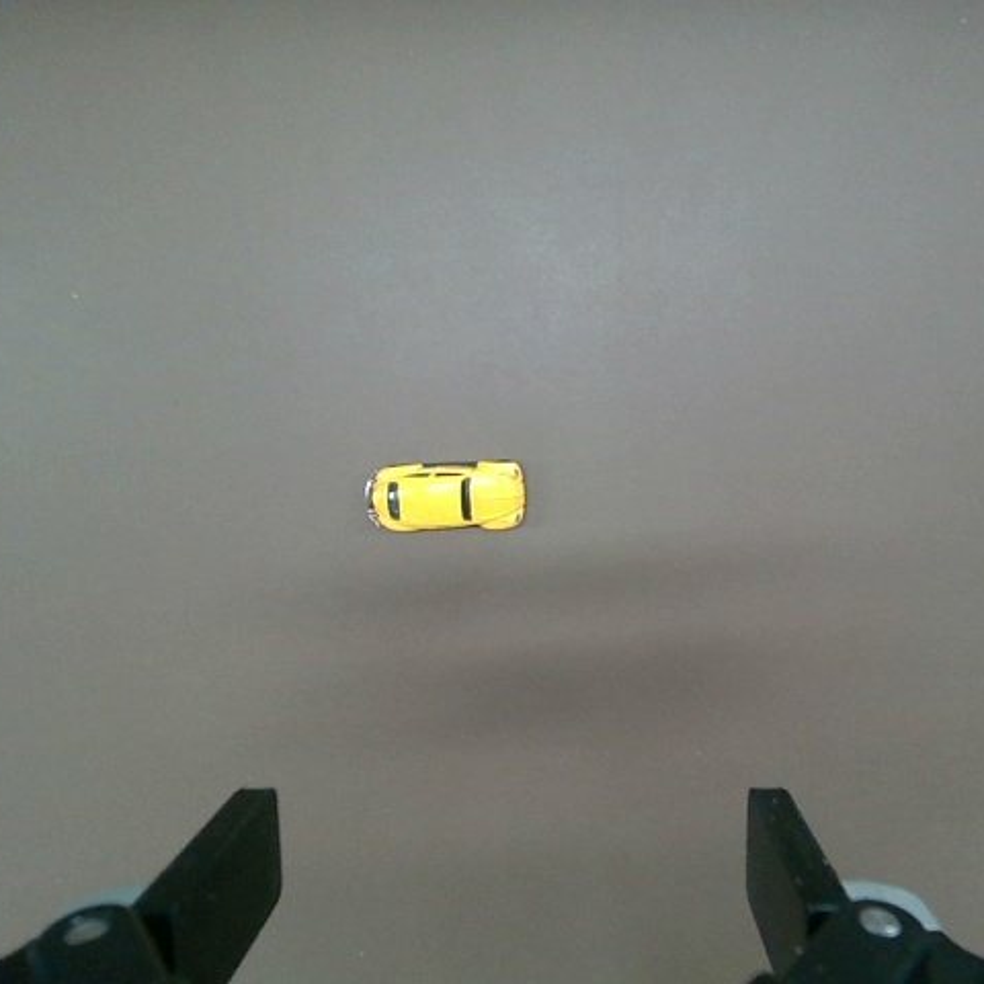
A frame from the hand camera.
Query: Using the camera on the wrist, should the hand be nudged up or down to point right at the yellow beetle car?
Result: In my own camera frame, to point at the yellow beetle car I have to go up.
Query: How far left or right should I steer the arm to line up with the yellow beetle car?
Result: Lining my fingers up with the yellow beetle car takes a sideways move of 7.0 cm to the left.
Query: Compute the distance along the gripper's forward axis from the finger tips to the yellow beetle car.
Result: The along-axis distance from the fingertips to the yellow beetle car works out to 37.4 cm.
